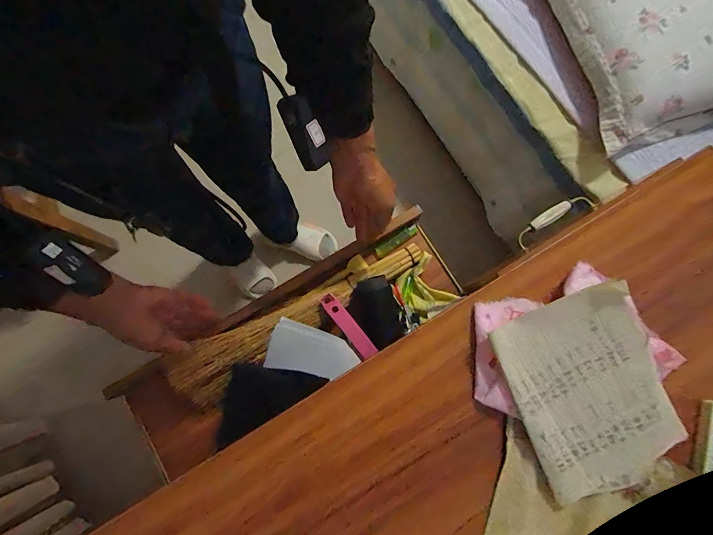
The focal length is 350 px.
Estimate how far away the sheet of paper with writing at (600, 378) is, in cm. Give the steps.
Edge pixels: (553, 301), (628, 487)
Actual size ≈ 20.7 cm
Apparent size = √((628 − 553)² + (487 − 301)²) = 201 px
Distance = focal length × actual size ÷ apparent size = 350 × 20.7 ÷ 201 = 36.0 cm
